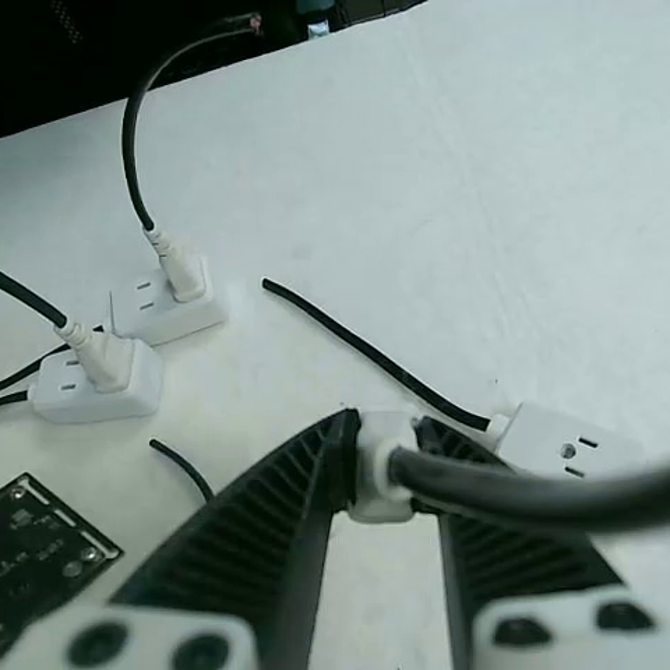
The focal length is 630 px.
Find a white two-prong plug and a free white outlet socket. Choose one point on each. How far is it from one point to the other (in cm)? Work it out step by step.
White two-prong plug: at (106, 377), depth ~ 25.5 cm
Free white outlet socket: at (147, 313), depth ~ 27.7 cm
Offset across the image ~ 2.8 cm
Depth offset = 27.7 - 25.5 = 2.2 cm
Straight-line distance = sqrt(offset across the image**2 + depth offset**2) = sqrt(2.8**2 + 2.2**2) = 3.6 cm
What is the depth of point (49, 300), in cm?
31.5
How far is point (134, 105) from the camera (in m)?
0.202
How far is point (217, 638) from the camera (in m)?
0.071
